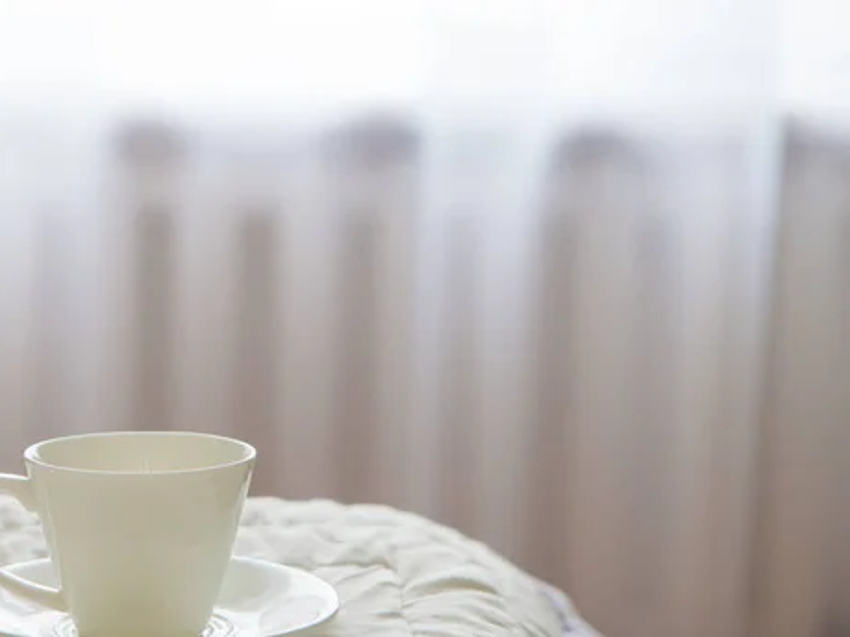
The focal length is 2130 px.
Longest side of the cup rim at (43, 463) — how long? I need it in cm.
8.9
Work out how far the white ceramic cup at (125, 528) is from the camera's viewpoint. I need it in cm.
78.5
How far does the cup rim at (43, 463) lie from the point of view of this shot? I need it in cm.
80.4
